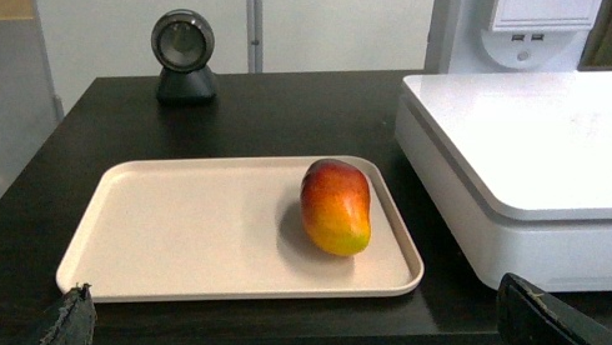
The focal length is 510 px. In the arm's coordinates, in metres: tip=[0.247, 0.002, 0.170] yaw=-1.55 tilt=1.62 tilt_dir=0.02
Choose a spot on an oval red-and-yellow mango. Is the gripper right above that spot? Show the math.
Oval red-and-yellow mango: at (337, 204)
Spot straight below the gripper: below the picture
Gap right in the picture ≈ 0.068 m
Gap up in the picture ≈ 0.286 m
Picture right, in the arm's axes = (cos(yaw), sin(yaw)) = (cos(-1.55), sin(-1.55)) = (0.021, -1.000)
Picture up, in the arm's axes = (-sin(yaw), cos(yaw)) = (1.000, 0.021)
Move = gap right × picture right + gap up × picture up = 0.068 × (0.021, -1.000) + 0.286 × (1.000, 0.021) = (0.287, -0.062) m
New position = tip + move = (0.247, 0.002) + (0.287, -0.062) = (0.534, -0.060) m
Length of the move = √(0.287² + (-0.062)²) = 0.294 m
Lined up (within 0.02 m)? 0.294 ≥ 0.02, so no
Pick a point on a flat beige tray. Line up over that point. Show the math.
Flat beige tray: at (175, 229)
Spot straight below the gripper: below the picture
Gap right in the picture ≈ -0.078 m
Gap up in the picture ≈ 0.332 m
Picture right, in the arm's axes = (cos(yaw), sin(yaw)) = (cos(-1.55), sin(-1.55)) = (0.021, -1.000)
Picture up, in the arm's axes = (-sin(yaw), cos(yaw)) = (1.000, 0.021)
Move = gap right × picture right + gap up × picture up = -0.078 × (0.021, -1.000) + 0.332 × (1.000, 0.021) = (0.330, 0.085) m
New position = tip + move = (0.247, 0.002) + (0.330, 0.085) = (0.577, 0.087) m
Length of the move = √(0.330² + 0.085²) = 0.341 m
Lined up already (within 0.02 m)? 0.341 ≥ 0.02, so no
